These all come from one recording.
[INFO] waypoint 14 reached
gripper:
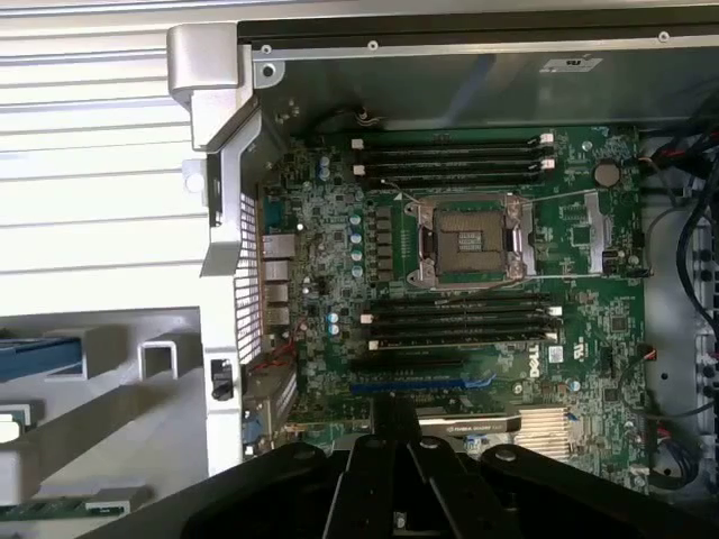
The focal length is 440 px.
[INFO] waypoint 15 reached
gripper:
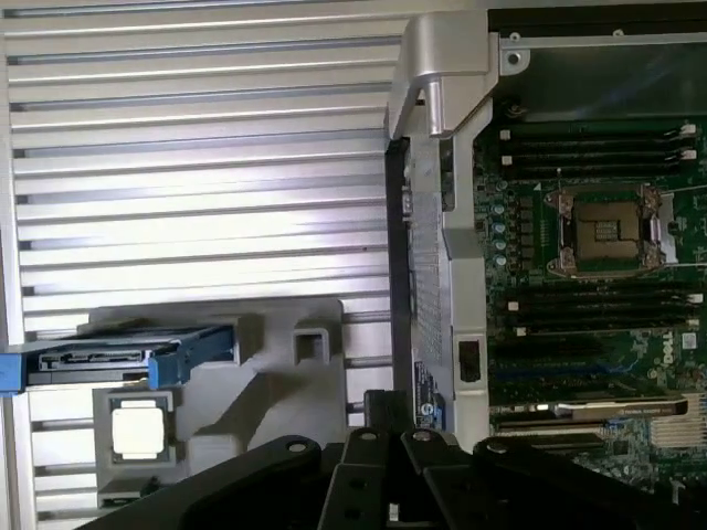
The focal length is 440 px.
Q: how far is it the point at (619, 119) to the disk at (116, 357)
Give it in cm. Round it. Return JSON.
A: {"value_cm": 40}
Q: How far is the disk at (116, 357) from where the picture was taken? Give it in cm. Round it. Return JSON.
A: {"value_cm": 23}
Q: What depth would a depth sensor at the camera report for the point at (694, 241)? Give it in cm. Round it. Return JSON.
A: {"value_cm": 36}
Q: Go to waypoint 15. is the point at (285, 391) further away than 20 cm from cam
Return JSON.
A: {"value": true}
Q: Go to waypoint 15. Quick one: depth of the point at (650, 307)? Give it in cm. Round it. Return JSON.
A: {"value_cm": 35}
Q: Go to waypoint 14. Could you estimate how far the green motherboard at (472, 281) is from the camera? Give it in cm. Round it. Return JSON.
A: {"value_cm": 36}
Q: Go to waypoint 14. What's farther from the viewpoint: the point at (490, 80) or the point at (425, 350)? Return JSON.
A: {"value": "point at (425, 350)"}
